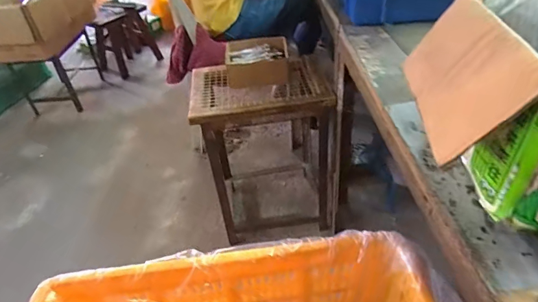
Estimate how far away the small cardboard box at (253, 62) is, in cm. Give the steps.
Endpoints: (225, 62), (288, 62)
Actual span ≈ 16.0 cm
Apparent span = 288 - 225 = 63 px
Focal length ≈ 370 px
Depth = focal length × actual span / apparent span = 370 × 16.0 / 63 = 94.0 cm
